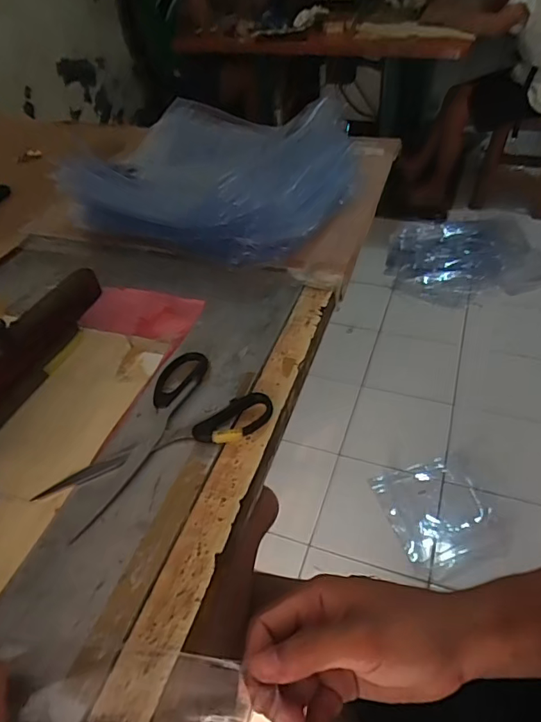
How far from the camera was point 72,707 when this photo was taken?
27.5cm

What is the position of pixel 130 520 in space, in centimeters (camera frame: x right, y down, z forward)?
(-10.2, 11.7, 36.0)

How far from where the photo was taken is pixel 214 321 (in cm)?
53.4

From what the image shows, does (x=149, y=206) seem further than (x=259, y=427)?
Yes

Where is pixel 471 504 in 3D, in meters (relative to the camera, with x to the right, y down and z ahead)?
(0.561, 0.400, 1.363)

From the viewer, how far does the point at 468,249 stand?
2206 millimetres

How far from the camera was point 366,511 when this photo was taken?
1347 mm

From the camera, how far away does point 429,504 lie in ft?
4.47

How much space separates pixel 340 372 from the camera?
1.75 metres

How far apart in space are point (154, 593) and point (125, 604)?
19 millimetres

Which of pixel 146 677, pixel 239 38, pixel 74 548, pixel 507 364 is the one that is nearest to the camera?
pixel 146 677

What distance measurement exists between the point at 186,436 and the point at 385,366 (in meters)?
1.48

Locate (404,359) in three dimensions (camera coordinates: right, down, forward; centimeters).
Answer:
(49.7, -0.5, 182.1)

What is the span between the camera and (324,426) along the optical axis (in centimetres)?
154.8

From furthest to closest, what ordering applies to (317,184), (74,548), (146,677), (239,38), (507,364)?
(239,38), (507,364), (317,184), (74,548), (146,677)

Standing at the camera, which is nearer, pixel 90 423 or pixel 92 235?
pixel 90 423

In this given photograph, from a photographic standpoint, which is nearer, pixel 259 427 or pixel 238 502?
pixel 238 502

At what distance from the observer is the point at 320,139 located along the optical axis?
0.67 m

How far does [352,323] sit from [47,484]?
166.4 centimetres

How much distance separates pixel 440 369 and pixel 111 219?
1.42 m

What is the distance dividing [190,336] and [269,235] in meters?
0.15

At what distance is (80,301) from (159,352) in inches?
3.98

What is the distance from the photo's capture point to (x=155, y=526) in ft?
1.16
